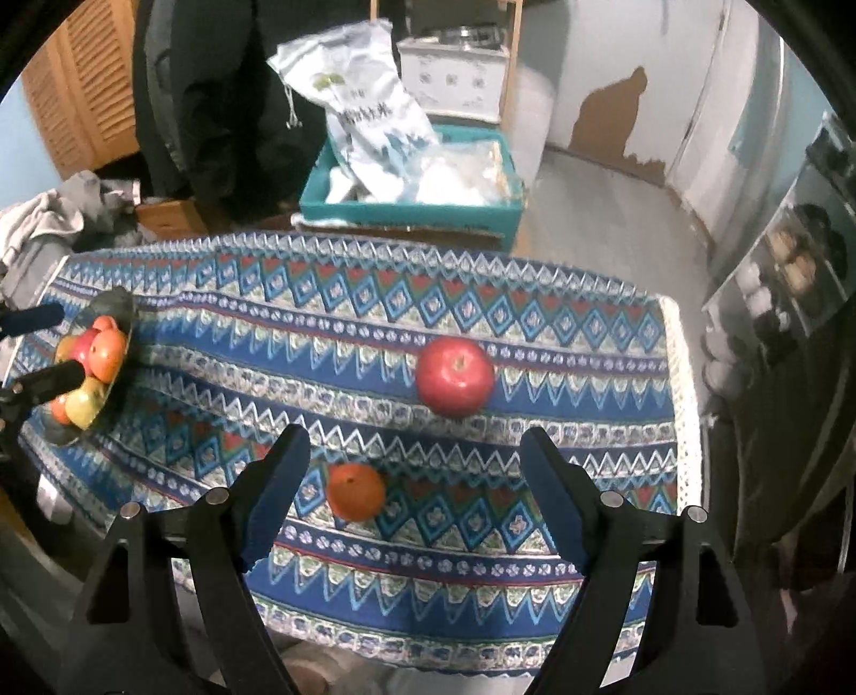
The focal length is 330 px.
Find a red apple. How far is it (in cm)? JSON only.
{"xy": [453, 370], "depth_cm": 25.8}
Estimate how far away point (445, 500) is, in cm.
25.4
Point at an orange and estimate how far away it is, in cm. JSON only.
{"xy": [354, 486], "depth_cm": 22.2}
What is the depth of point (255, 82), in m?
0.413
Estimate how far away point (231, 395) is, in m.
0.292
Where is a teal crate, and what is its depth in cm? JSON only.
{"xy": [501, 221], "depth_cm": 47.2}
